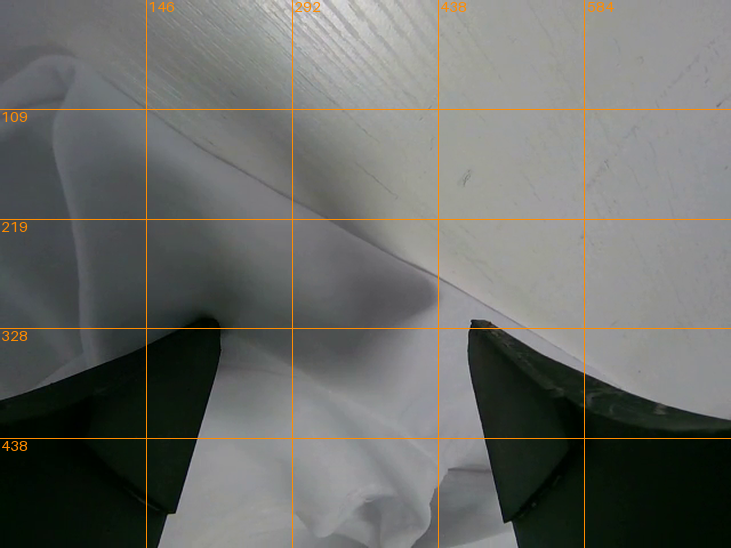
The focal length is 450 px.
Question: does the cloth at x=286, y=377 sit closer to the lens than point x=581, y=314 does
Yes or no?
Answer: Yes.

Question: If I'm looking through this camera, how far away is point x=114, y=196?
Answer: Around 4.5 inches.

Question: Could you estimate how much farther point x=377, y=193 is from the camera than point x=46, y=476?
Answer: Point x=377, y=193 sits 3.0 inches further back.

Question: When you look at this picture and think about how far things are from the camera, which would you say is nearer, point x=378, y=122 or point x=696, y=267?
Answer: That would be point x=378, y=122.

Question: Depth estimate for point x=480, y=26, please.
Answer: Maybe 4.9 inches.

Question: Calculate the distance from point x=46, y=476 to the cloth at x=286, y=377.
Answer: I get 4.3 inches.

